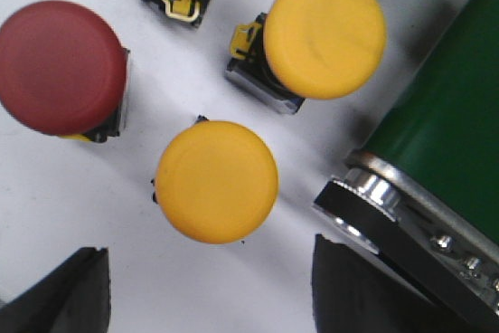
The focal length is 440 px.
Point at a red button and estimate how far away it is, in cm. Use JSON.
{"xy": [58, 58], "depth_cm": 12.7}
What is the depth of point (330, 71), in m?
0.137
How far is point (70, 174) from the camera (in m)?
0.204
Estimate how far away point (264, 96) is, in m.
0.194
